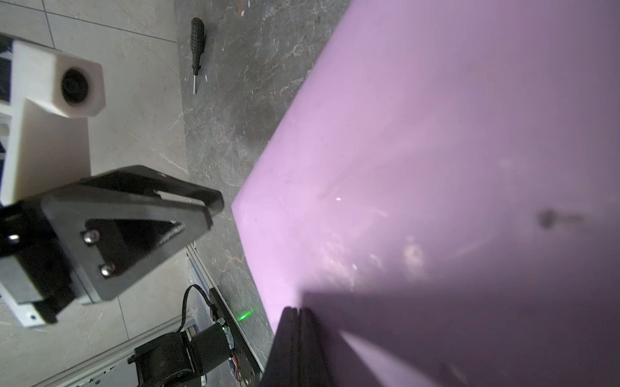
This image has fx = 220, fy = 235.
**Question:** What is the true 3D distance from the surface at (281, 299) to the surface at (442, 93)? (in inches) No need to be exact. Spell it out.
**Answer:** Four inches.

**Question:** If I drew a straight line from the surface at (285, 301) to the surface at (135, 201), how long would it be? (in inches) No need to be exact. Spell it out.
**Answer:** Four inches.

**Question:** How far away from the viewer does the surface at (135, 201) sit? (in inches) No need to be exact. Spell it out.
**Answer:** Five inches.

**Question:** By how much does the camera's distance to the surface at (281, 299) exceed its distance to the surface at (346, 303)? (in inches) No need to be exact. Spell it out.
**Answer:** One inch.

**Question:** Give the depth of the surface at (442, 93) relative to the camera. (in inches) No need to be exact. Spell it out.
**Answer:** Two inches.

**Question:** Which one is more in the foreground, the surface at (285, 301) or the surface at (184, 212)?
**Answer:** The surface at (285, 301).

